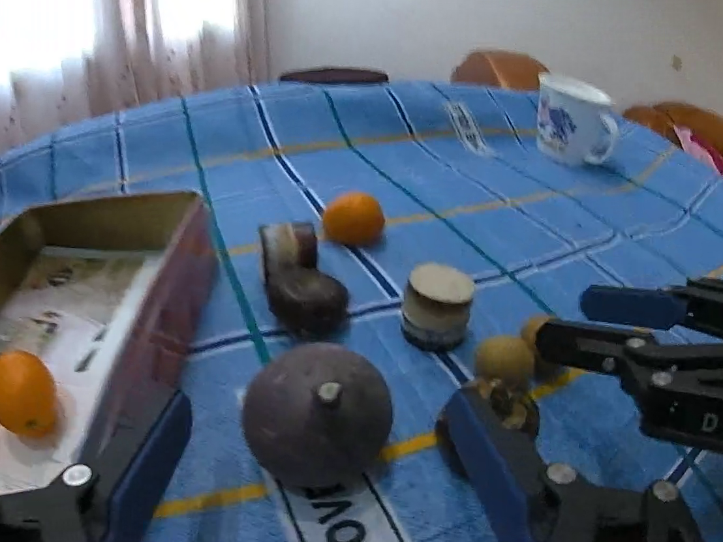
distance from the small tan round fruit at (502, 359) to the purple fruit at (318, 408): 0.09 meters
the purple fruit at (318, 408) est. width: 0.05 meters
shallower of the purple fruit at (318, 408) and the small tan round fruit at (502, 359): the purple fruit
